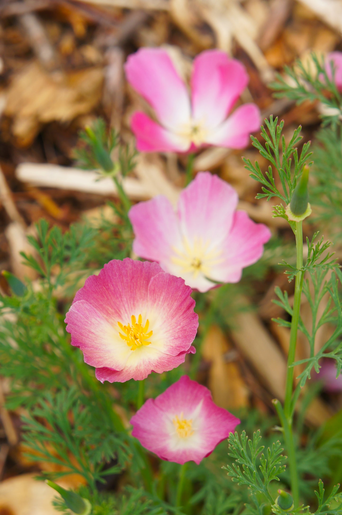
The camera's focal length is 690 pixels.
1. What's the camera depth reading for the bud cap @ column 299, row 199?
(A) 0.358 m
(B) 0.222 m
B
2. Pixel column 335, row 20 nearer to the lens than the flower center with yellow stamens @ column 196, row 257?
(A) No
(B) Yes
A
3. Give the depth of the green flower stem @ column 291, row 372 relative to the camera.
(A) 0.148 m
(B) 0.243 m
B
4. What's the distance to pixel column 144, row 77 from the camera position?
(A) 0.539 m
(B) 0.220 m
(C) 0.345 m
(D) 0.141 m
C
5. Find the real distance, not the image one, between the flower center with yellow stamens @ column 196, row 257 and the bud cap @ column 299, row 199.
(A) 0.084 m
(B) 0.053 m
A
6. Give me the direct distance from pixel column 182, row 402 to the green flower stem @ column 291, row 372.
(A) 0.041 m
(B) 0.024 m
A
7. Distance of pixel column 144, row 77 relative to pixel column 16, row 430?
(A) 0.192 m
(B) 0.112 m
(C) 0.065 m
(D) 0.330 m
A
